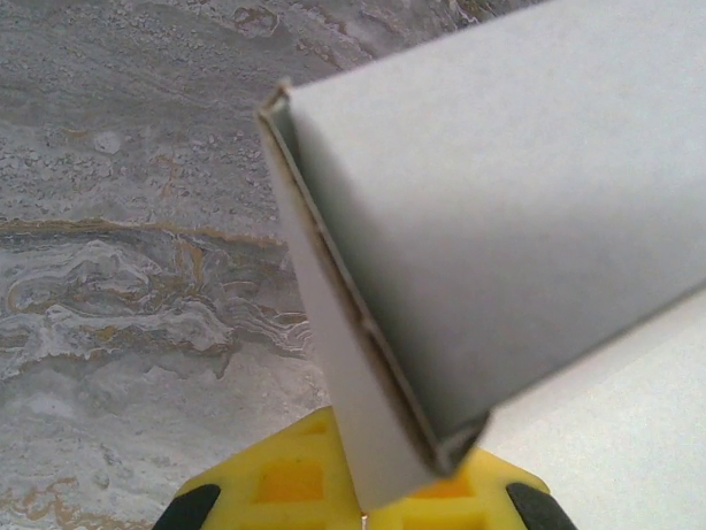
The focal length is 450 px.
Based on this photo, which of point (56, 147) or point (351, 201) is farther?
point (56, 147)

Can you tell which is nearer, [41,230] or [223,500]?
[223,500]

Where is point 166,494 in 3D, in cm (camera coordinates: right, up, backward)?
(-8.2, -10.1, -19.6)

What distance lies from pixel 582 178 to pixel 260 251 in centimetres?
17.3

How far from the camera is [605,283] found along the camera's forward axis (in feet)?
0.175

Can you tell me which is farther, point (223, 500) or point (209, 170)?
point (209, 170)

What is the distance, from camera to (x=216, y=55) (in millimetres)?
218

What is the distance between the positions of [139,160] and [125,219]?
0.090 ft

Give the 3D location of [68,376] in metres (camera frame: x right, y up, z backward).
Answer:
(-0.120, -0.047, -0.189)

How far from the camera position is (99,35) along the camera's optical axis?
0.203 m

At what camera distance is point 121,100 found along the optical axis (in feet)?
0.668

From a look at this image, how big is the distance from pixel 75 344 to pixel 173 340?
0.129 ft

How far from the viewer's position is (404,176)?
61mm

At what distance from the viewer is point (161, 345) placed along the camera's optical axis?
7.88 inches

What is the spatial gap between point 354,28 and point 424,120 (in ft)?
0.669

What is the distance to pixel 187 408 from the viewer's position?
0.660ft

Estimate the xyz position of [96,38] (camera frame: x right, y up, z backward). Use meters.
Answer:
(-0.116, 0.102, -0.203)

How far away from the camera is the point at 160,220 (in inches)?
8.04

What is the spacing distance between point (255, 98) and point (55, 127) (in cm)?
8.9

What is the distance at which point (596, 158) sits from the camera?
0.205ft

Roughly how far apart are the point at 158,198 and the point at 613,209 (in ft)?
0.631
